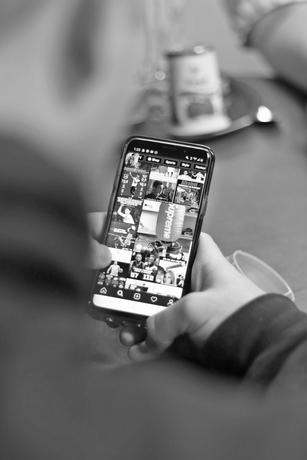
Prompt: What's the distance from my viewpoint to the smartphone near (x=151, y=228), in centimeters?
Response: about 47.4 cm

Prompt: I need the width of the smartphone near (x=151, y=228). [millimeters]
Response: about 72 mm

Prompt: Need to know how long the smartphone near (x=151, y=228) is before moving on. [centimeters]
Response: about 14.5 cm

